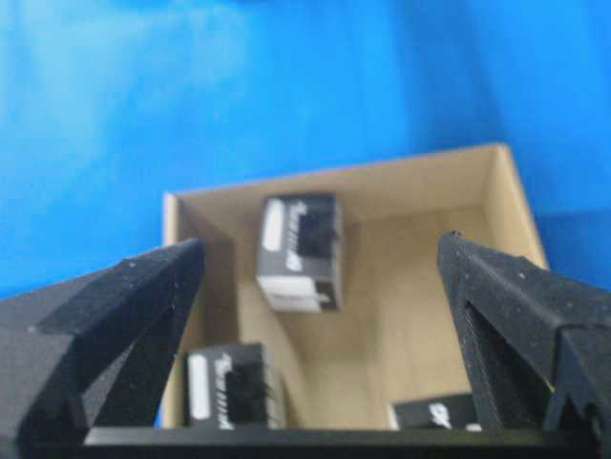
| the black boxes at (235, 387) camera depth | 352 millimeters |
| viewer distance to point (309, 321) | 420 millimeters |
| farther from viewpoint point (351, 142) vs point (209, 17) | point (209, 17) |
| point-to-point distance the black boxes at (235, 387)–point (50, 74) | 359 millimeters |
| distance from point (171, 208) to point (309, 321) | 119 millimeters |
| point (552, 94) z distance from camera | 480 millimeters |
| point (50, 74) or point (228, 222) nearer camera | point (228, 222) |
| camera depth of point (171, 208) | 391 millimeters |
